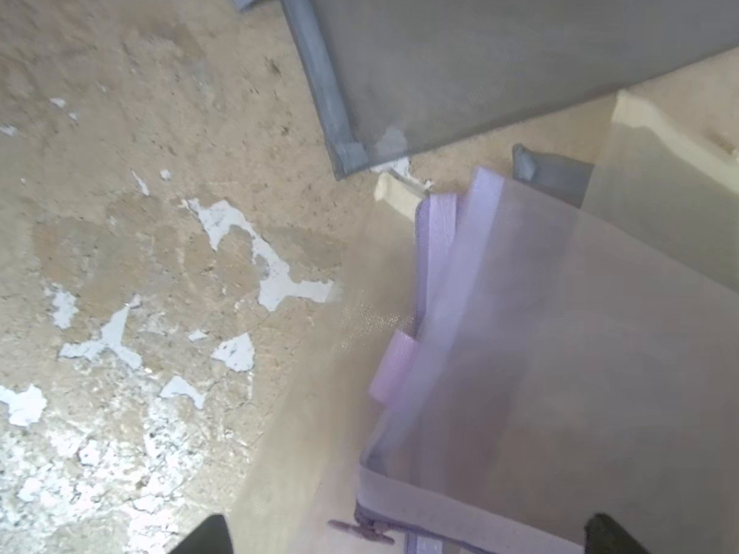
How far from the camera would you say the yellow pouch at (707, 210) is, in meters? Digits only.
0.156

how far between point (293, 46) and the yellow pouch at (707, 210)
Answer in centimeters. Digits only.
18.2

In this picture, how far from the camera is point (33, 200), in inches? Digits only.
6.6

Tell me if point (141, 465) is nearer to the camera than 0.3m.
Yes.

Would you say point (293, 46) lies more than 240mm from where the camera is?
No.

